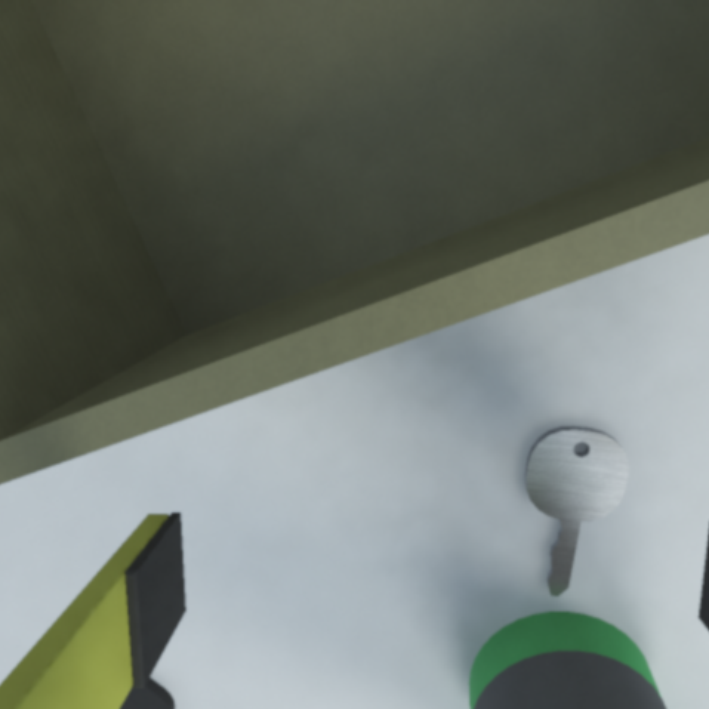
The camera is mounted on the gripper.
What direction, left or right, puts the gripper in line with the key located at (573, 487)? right
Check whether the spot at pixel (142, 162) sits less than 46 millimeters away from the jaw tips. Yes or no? no
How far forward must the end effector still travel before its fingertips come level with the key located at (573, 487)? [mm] about 42 millimeters
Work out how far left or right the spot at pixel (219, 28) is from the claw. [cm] left 4.7 centimeters
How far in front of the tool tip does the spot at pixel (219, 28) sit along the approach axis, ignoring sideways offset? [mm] about 42 millimeters
